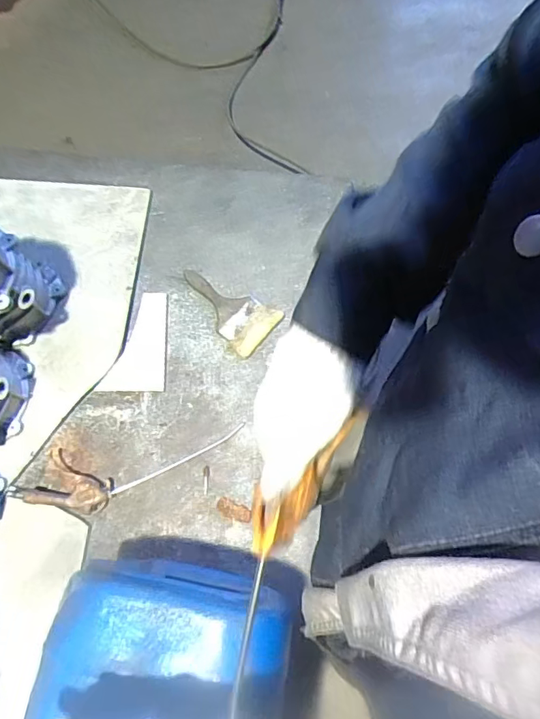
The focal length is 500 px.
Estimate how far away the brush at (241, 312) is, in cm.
91.7
